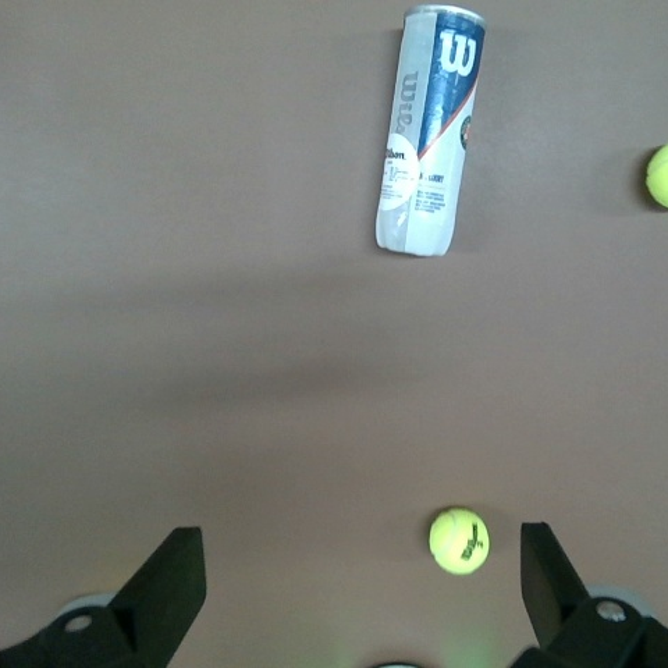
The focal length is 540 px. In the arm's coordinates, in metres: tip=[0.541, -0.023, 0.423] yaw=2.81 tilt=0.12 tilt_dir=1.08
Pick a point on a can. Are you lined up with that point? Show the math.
Can: pixel (429, 128)
Where the gripper would land: (391, 301)
Offset right in the picture ≈ 0.037 m
Offset up in the picture ≈ 0.165 m
Picture right, in the arm's axes = (cos(yaw), sin(yaw)) = (cos(2.81), sin(2.81)) = (-0.946, 0.326)
Picture up, in the arm's axes = (-sin(yaw), cos(yaw)) = (-0.326, -0.946)
Move = offset right × picture right + offset up × picture up = 0.037 × (-0.946, 0.326) + 0.165 × (-0.326, -0.946) = (-0.089, -0.144) m
Target = tip + move = (0.541, -0.023) + (-0.089, -0.144) = (0.452, -0.167) m
Length of the move = √((-0.089)² + (-0.144)²) = 0.169 m
Lined up (within 0.02 m)? 0.169 ≥ 0.02, so no
